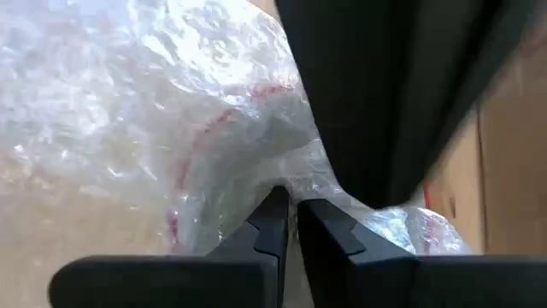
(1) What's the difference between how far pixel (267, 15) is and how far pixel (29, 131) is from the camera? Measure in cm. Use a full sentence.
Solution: The difference in camera distance, pixel (267, 15) minus pixel (29, 131), is 4.3 centimeters.
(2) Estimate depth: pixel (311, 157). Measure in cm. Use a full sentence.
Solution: The camera is separated from pixel (311, 157) by 12.1 centimeters.
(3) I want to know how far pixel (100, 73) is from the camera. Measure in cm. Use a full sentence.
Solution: Along the camera's viewing axis, pixel (100, 73) is 16.7 centimeters out.
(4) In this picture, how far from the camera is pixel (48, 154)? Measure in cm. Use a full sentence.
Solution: The estimated depth of pixel (48, 154) from the camera is 15.3 centimeters.
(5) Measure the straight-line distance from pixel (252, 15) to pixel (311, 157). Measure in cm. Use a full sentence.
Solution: The direct distance between pixel (252, 15) and pixel (311, 157) works out to 12.6 centimeters.
